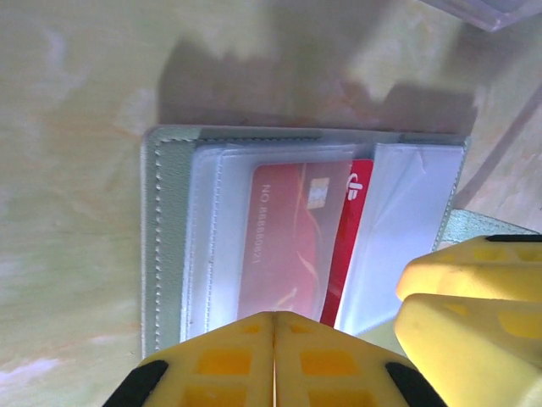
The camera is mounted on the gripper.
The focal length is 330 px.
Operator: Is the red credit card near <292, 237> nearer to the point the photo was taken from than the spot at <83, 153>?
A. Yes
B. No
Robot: B. No
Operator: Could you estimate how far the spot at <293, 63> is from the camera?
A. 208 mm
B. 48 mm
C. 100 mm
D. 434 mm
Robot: C. 100 mm
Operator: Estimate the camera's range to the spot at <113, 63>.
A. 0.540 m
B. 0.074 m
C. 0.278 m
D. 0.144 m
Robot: B. 0.074 m
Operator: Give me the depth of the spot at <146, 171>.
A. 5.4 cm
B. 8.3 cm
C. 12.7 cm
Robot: B. 8.3 cm
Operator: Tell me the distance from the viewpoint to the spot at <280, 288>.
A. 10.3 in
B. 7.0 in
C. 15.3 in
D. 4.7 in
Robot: D. 4.7 in
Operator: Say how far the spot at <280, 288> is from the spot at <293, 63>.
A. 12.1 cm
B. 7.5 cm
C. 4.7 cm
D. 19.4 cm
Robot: B. 7.5 cm
